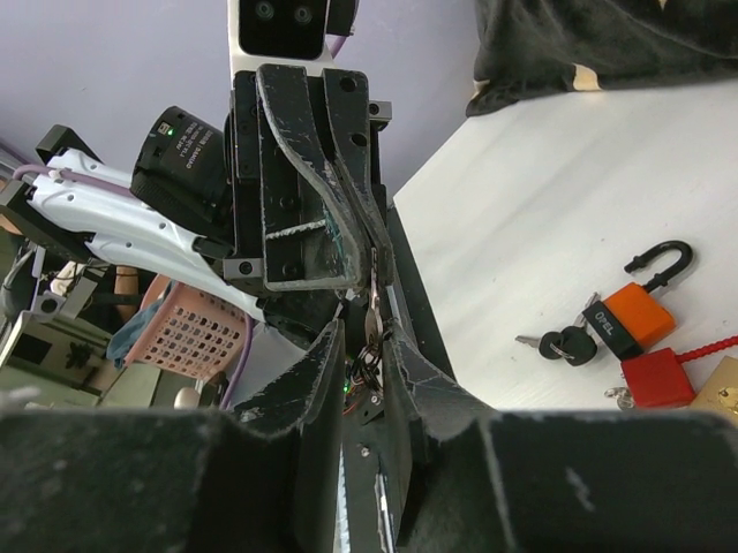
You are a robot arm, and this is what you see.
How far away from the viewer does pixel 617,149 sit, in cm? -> 40.8 centimetres
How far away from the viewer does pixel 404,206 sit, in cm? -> 67.7 centimetres
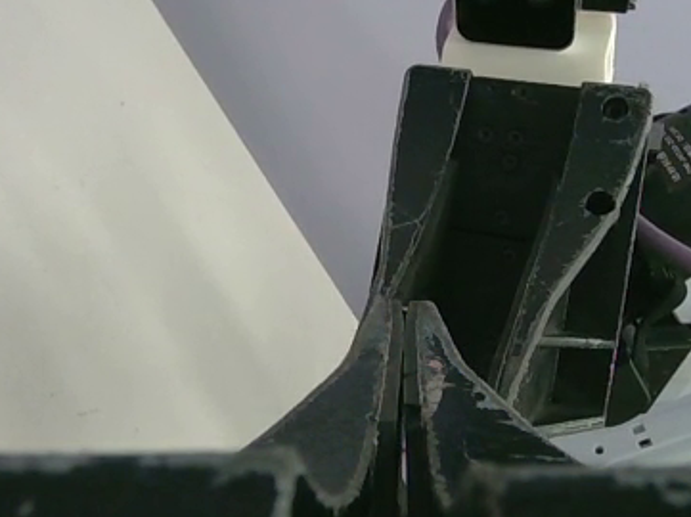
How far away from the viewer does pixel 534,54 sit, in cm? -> 24.5 centimetres
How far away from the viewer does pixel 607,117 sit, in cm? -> 21.1 centimetres
